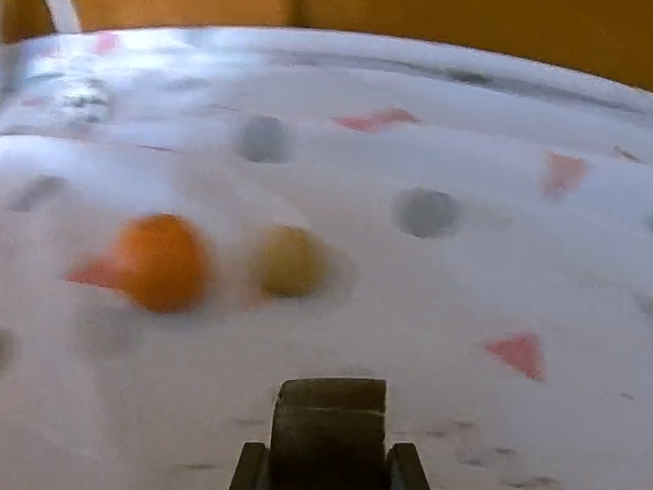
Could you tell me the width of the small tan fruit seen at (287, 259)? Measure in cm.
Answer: about 2.9 cm
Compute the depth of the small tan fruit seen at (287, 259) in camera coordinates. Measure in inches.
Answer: about 7.9 in
